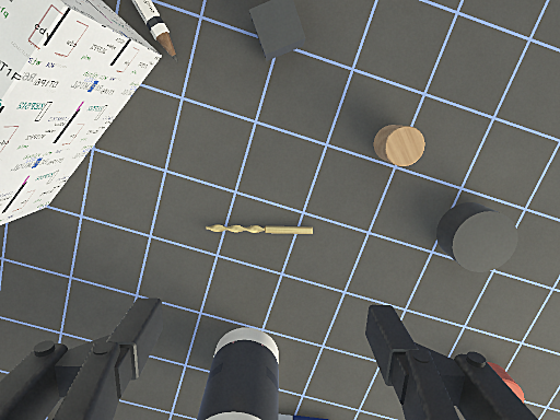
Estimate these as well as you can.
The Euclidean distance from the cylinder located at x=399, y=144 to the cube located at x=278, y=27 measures 9 centimetres.
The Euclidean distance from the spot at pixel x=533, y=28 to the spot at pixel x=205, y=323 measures 29 centimetres.
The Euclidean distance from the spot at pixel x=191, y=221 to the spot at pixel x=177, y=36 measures 12 centimetres.
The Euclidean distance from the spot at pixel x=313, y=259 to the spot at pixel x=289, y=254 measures 2 centimetres.
